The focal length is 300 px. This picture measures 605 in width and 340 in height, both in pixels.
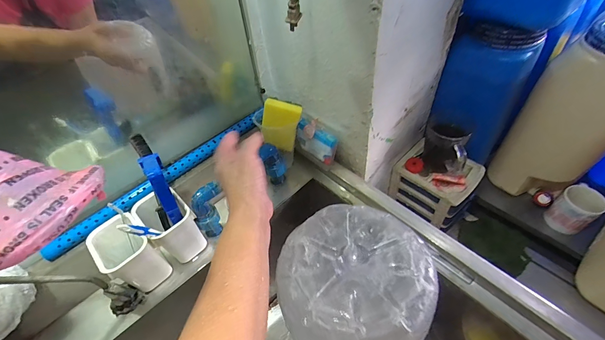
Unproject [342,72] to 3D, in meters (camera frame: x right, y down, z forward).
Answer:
(0.064, -0.157, 0.481)

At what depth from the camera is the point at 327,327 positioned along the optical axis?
0.976 ft

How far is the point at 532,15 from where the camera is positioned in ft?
1.651

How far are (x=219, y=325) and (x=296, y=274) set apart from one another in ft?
0.398

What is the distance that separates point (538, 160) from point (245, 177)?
1.050 m

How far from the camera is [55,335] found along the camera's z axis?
18.92 inches

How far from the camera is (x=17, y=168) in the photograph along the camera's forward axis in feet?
0.436

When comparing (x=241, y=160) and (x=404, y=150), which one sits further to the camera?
(x=404, y=150)

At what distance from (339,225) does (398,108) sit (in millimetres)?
299

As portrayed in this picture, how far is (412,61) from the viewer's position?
0.508 metres

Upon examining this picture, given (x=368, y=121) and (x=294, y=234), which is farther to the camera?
(x=368, y=121)

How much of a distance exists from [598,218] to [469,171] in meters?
0.292

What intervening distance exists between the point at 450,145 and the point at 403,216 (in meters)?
0.200

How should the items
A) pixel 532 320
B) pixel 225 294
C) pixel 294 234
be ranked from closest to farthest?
pixel 225 294 < pixel 294 234 < pixel 532 320

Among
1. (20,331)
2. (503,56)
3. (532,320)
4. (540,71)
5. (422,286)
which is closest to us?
(422,286)

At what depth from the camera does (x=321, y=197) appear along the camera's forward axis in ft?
2.224

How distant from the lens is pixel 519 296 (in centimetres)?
42.2

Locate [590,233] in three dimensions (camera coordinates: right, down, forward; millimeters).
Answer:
(669, 147, 691)

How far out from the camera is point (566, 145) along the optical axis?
2.664 feet

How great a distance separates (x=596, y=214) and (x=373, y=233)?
65.6cm

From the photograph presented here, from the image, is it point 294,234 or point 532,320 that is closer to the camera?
point 294,234

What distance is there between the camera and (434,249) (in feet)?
1.623

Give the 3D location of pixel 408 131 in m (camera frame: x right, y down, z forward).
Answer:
(0.239, -0.086, 0.674)
